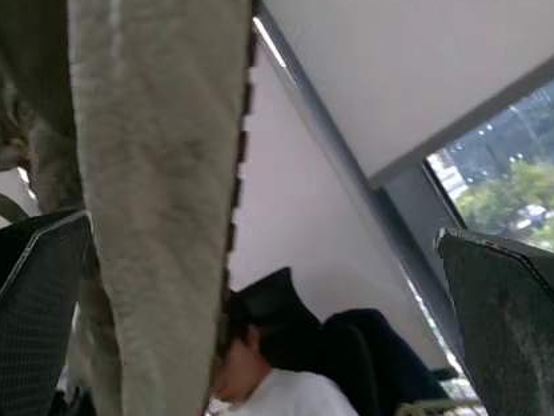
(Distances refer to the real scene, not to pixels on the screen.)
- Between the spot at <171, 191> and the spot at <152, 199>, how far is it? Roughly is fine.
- 4mm
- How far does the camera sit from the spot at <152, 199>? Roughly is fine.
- 92mm
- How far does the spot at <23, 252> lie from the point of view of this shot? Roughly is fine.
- 75mm
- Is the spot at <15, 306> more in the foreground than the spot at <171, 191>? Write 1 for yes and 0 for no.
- 1
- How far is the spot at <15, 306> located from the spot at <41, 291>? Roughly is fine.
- 8mm
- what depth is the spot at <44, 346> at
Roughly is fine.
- 78mm
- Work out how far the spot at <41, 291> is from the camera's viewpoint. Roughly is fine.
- 77mm
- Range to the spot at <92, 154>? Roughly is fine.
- 89mm
